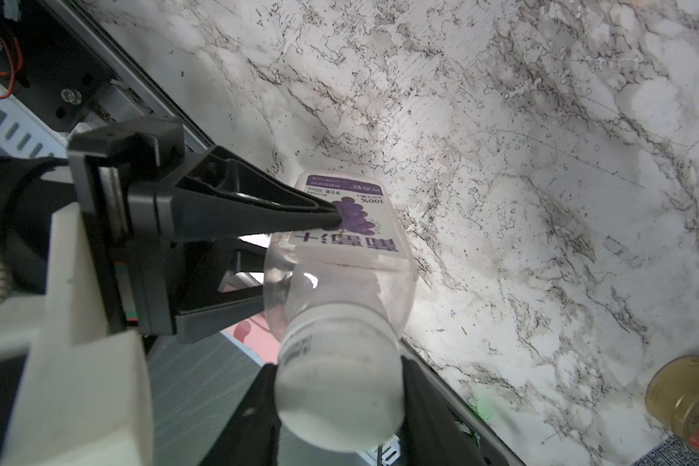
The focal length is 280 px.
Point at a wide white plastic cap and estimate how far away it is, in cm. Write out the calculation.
Location: (340, 380)
Edges: (276, 378), (402, 376)
Span in the image = sqrt((402 - 276)^2 + (378 - 376)^2) = 126 px
True span ≈ 3.6 cm
Distance = focal length * true span / span in the image = 280 * 3.6 / 126 = 8.0 cm
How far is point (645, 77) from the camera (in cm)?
27.5
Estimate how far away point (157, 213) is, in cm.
10.8
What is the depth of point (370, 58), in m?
0.25
